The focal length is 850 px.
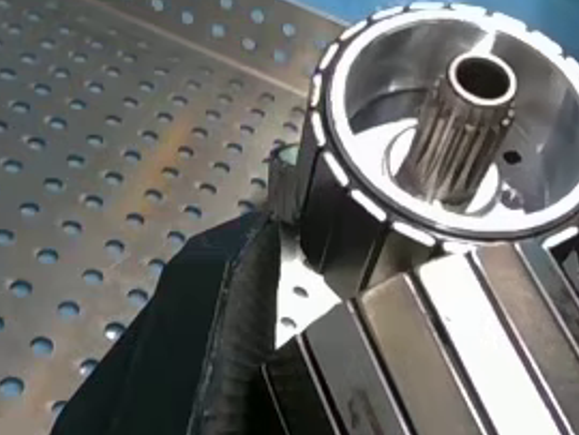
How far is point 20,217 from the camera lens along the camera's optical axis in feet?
0.837

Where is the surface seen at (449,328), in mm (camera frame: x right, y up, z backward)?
(14, -10, -76)

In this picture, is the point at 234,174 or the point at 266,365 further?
the point at 234,174

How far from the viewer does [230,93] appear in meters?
0.334

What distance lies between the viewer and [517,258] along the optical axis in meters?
0.080

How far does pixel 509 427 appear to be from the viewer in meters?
0.071

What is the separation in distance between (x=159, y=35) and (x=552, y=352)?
29.8 centimetres

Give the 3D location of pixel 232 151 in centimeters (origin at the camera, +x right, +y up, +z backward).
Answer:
(-2.1, 2.5, -31.0)

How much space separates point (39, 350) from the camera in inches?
9.00

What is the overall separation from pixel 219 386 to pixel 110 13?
30.4 cm

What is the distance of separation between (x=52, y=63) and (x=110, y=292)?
107 mm

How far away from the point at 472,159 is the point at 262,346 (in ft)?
0.095

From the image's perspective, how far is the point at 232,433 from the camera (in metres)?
0.073

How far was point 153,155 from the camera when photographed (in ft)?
0.959

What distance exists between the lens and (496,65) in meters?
0.088

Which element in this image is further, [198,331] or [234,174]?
[234,174]
